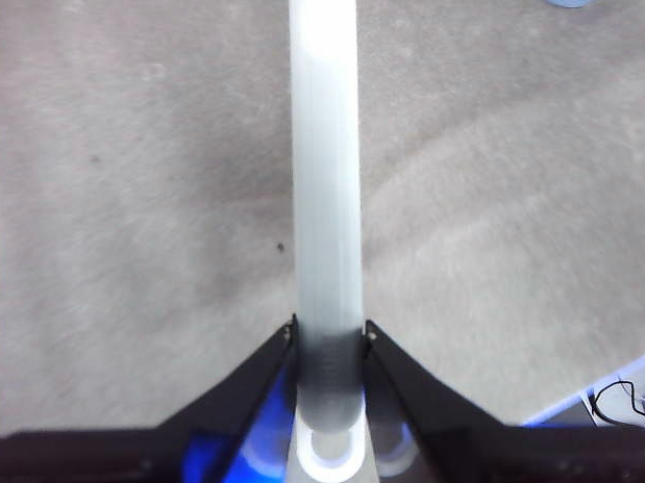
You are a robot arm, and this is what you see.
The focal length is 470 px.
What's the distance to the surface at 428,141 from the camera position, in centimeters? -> Approximately 30.1 cm.
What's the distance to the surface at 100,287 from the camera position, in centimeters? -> Approximately 27.2 cm.
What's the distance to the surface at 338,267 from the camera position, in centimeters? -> Approximately 11.7 cm.
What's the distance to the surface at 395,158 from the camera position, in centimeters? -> Approximately 29.7 cm.
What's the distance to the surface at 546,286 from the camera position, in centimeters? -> Approximately 28.4 cm.
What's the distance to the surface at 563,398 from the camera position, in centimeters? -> Approximately 27.0 cm.
